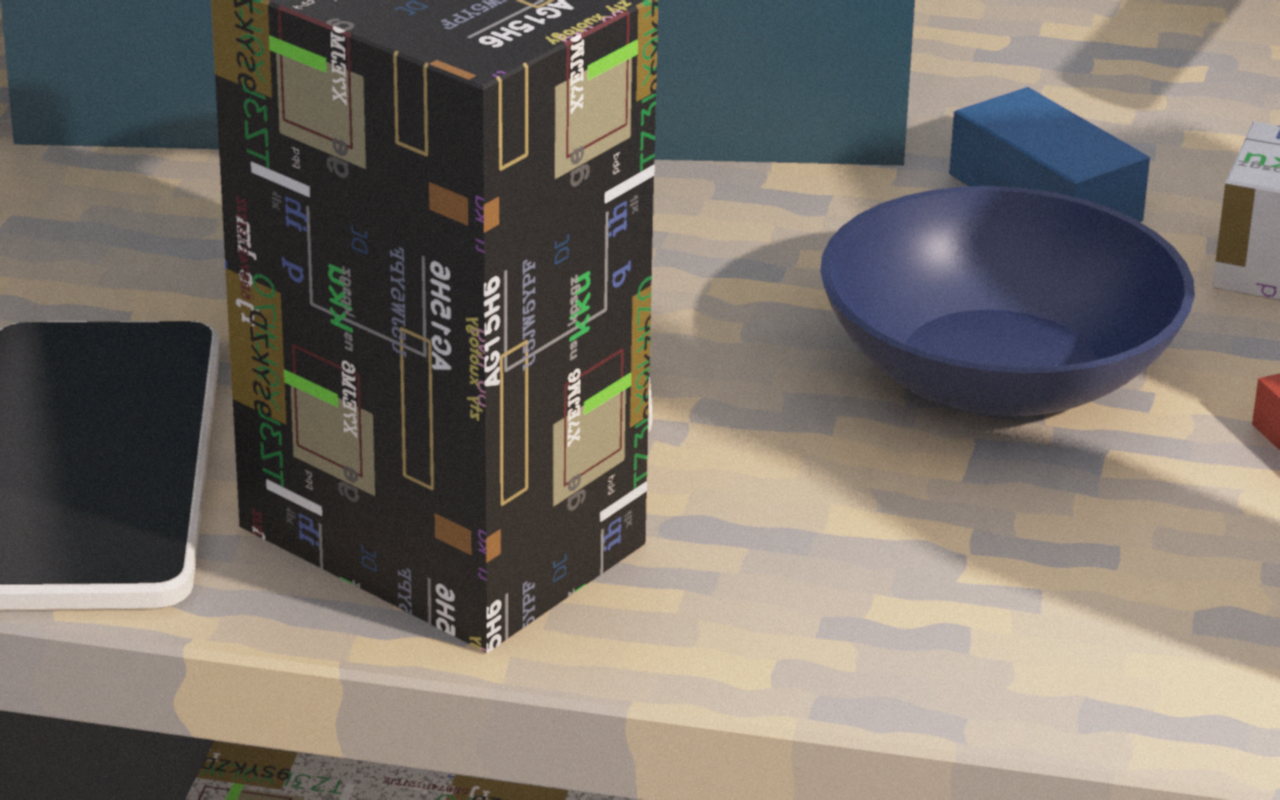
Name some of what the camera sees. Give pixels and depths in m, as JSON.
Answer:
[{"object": "bowl", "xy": [1006, 296], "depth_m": 1.055}]

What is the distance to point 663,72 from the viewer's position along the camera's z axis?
1124 mm

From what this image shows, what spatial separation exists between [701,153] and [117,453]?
0.857ft

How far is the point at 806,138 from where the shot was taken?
1136 mm

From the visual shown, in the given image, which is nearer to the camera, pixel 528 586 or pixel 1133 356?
pixel 528 586

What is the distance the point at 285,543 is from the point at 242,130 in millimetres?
126

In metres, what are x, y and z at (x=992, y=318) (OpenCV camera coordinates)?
(0.109, -0.025, 1.049)

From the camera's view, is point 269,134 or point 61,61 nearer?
point 269,134

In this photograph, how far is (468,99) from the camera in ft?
2.683

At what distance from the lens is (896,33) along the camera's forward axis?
1.115 metres

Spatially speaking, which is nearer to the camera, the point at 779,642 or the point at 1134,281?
the point at 779,642

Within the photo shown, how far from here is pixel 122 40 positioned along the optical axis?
1.121 metres

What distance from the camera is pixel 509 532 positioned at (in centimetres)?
89.0

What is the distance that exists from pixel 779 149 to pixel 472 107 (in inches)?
13.09

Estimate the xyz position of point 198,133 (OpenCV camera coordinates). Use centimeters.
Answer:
(-14.8, -9.0, 113.9)

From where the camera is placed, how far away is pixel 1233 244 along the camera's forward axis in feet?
3.490

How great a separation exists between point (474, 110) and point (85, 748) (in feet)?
2.943

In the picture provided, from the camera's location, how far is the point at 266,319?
90.4cm
